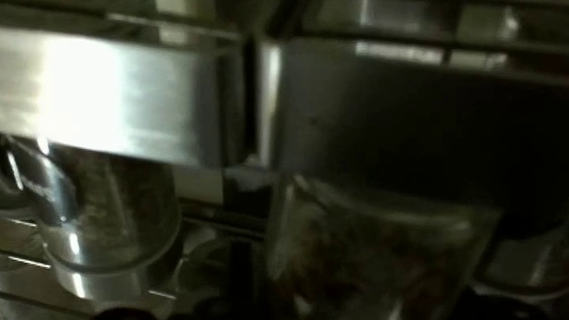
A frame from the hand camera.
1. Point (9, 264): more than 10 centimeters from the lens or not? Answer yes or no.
Yes
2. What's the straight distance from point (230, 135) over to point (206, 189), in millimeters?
About 137 millimeters
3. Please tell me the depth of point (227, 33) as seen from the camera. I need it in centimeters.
About 9.7 centimeters
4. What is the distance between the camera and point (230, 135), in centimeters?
About 10.3 centimeters
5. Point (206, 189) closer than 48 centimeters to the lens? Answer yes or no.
Yes
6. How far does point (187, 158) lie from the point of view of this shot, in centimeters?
About 10.7 centimeters
